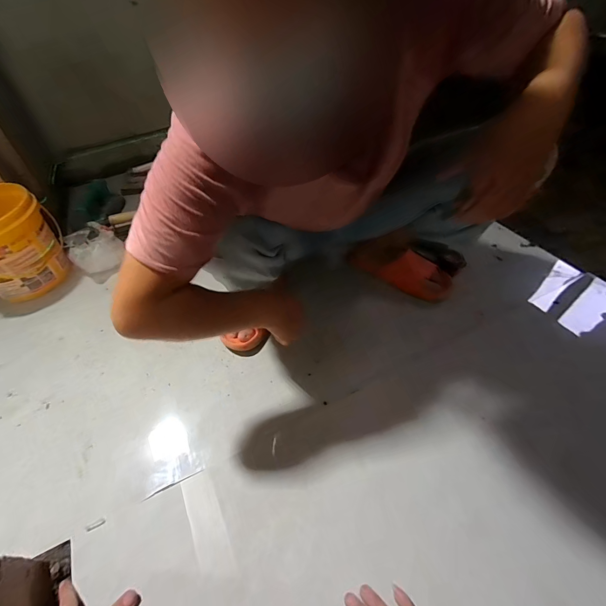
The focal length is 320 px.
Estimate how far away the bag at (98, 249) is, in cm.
97.8
